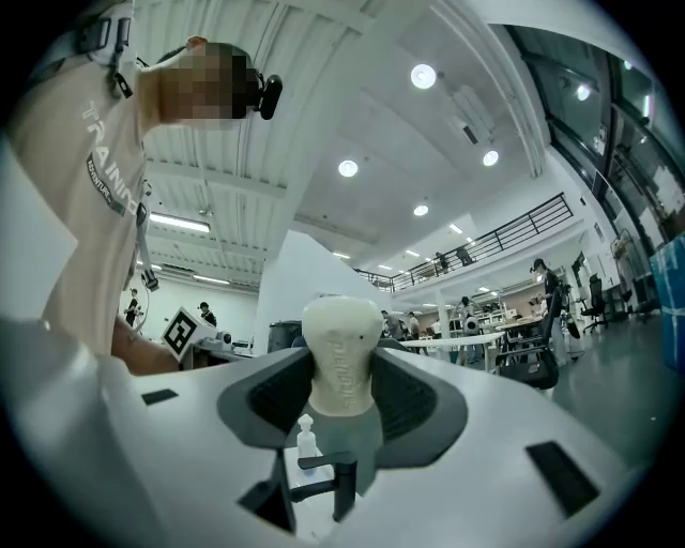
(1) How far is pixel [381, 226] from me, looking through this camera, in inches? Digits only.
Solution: 282.5
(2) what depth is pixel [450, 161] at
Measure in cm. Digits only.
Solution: 413.9
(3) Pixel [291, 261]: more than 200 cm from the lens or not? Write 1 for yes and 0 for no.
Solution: 1
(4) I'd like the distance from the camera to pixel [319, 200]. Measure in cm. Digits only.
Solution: 596.7
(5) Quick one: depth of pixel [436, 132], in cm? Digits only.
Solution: 342.4
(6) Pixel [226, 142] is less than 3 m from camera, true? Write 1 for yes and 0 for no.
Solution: 1
